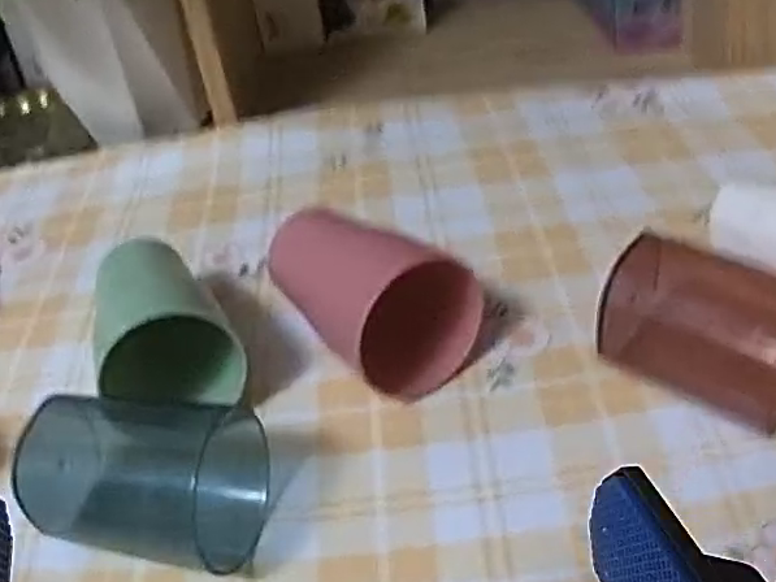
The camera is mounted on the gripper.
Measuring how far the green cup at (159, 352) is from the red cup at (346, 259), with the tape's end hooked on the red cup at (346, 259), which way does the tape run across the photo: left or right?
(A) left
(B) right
A

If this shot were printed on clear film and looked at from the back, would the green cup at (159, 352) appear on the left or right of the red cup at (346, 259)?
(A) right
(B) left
A

